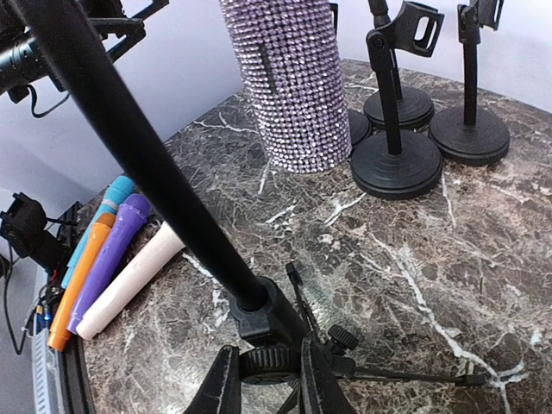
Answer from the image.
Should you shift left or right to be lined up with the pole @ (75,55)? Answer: left
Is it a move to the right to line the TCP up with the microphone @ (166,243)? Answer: no
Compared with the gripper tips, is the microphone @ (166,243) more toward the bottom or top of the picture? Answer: top
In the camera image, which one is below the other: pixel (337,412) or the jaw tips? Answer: pixel (337,412)
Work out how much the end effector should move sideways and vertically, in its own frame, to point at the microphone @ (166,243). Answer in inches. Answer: left: 4.9 inches, down: 3.9 inches
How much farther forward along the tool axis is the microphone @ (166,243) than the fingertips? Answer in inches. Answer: approx. 8.9 inches
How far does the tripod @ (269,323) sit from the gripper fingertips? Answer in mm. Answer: approx. 13 millimetres
